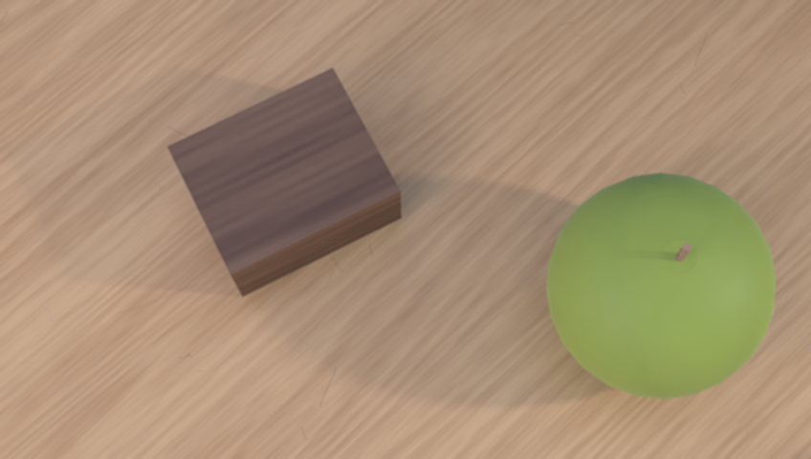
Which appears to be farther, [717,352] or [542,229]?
[542,229]

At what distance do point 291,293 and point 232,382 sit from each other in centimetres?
3.4

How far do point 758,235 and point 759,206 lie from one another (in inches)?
2.31

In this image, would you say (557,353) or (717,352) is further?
(557,353)

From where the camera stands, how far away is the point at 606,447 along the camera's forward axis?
1.312 ft

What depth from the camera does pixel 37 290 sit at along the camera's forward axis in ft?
1.37

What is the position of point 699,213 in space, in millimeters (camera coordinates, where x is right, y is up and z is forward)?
(83, 4, 359)

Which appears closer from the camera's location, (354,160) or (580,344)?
(580,344)

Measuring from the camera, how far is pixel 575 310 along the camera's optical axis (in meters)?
0.36

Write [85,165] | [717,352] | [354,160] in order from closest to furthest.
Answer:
[717,352]
[354,160]
[85,165]

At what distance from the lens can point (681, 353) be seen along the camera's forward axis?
0.35m

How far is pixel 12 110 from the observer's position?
0.43 m

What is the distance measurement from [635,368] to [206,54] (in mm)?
186

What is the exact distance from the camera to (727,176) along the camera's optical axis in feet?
1.40

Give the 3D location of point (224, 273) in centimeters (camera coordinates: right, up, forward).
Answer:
(-6.0, -1.5, 41.8)

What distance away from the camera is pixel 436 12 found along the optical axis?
0.45 metres

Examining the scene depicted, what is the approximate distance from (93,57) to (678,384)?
227mm

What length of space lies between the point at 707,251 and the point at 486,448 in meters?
0.10

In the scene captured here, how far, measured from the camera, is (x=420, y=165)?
428 millimetres

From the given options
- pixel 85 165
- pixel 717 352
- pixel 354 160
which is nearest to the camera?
pixel 717 352

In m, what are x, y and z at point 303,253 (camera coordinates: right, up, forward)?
(-0.033, -0.008, 0.405)

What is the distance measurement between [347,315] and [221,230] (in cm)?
5.1

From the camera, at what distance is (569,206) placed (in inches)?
16.67
